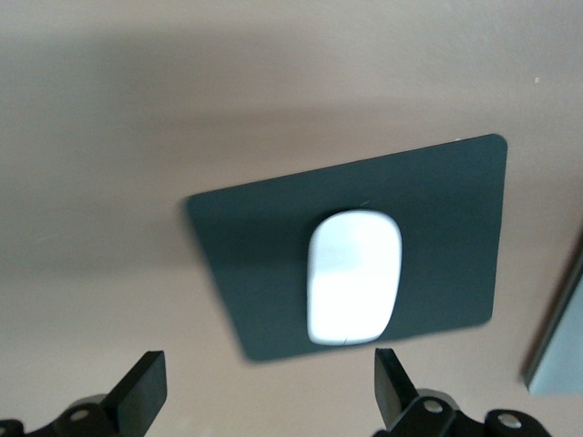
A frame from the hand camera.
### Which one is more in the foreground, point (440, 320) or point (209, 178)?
point (209, 178)

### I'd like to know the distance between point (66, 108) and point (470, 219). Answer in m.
approx. 0.259 m

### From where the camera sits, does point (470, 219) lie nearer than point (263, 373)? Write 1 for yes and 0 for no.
1

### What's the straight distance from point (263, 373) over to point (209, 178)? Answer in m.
approx. 0.184 m

